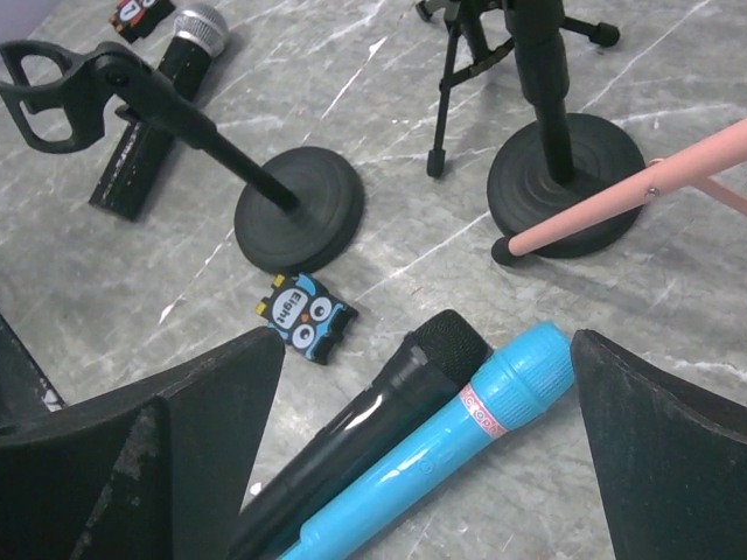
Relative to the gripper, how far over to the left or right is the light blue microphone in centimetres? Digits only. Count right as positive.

5.2

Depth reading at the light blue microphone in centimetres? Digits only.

28.5

